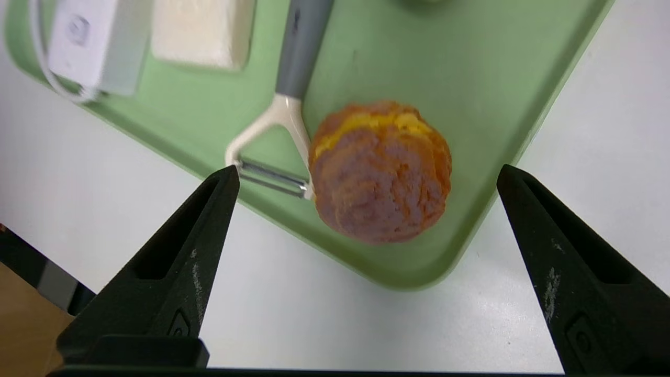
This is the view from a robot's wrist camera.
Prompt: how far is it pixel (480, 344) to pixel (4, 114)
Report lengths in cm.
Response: 40.4 cm

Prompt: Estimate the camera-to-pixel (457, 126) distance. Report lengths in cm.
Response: 19.6 cm

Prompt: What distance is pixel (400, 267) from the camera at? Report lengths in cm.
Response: 20.7 cm

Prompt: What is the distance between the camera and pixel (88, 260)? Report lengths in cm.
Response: 27.2 cm

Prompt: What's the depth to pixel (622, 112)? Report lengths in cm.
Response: 17.7 cm

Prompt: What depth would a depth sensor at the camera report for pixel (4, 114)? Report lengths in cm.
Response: 28.4 cm

